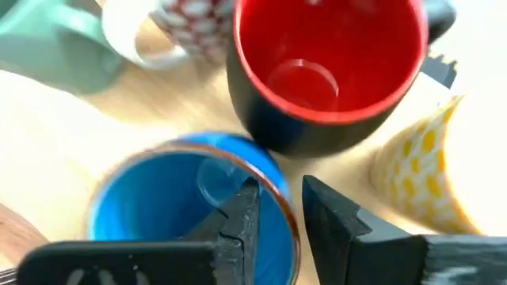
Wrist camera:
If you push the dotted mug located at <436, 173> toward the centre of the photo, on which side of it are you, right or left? Right.
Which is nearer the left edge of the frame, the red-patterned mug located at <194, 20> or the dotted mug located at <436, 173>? The red-patterned mug.
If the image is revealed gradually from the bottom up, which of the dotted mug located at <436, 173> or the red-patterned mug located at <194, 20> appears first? The dotted mug.
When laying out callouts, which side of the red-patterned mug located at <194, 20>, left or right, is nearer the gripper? Right.
